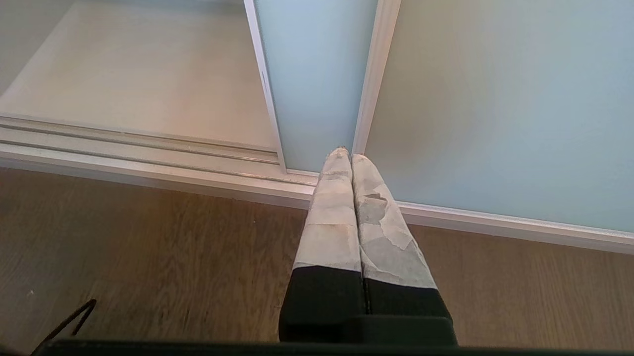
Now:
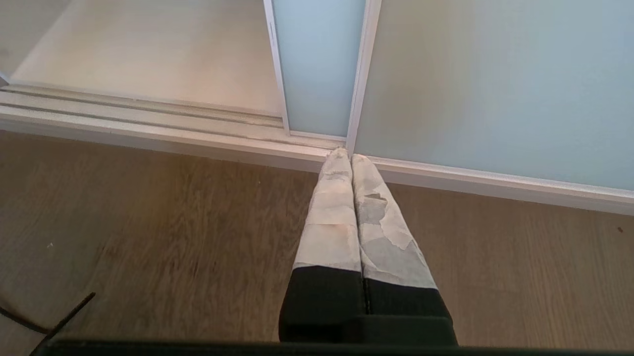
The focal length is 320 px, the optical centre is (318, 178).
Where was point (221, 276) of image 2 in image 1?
[213, 327]
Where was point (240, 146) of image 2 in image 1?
[233, 185]
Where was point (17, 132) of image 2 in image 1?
[0, 166]
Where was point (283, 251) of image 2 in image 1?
[279, 299]
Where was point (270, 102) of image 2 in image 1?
[265, 136]
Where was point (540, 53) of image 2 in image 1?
[561, 112]
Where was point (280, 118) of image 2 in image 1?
[275, 153]
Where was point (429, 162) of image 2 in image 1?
[435, 205]
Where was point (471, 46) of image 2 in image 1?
[484, 104]
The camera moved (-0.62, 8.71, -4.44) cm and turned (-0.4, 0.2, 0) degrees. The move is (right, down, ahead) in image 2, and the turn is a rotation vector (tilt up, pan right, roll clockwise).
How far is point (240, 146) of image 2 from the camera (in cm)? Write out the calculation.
In image 1: (233, 185)
Lens distortion: small
With the camera's turn undone = (233, 185) rotated by (0.4, -0.2, 0) degrees = (232, 183)
Disparity in y = 183 - 146 = 37 px
Pixels from centre = 183 - 178 = 5 px
Depth = (focal length · move down - pixels from centre · move ahead) / disparity = (320 · 8.71 - 5 · (-4.44)) / 37 = (2787.2 - (-22.2)) / 37 = 2809.4 / 37 = 75.9 cm
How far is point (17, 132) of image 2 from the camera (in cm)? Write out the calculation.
In image 1: (0, 166)
Lens distortion: small
With the camera's turn undone = (0, 166) rotated by (0.4, -0.2, 0) degrees = (-2, 164)
Disparity in y = 164 - 132 = 32 px
Pixels from centre = 164 - 178 = -14 px
Depth = (focal length · move down - pixels from centre · move ahead) / disparity = (320 · 8.71 - (-14) · (-4.44)) / 32 = (2787.2 - 62.16) / 32 = 2725.04 / 32 = 85.2 cm
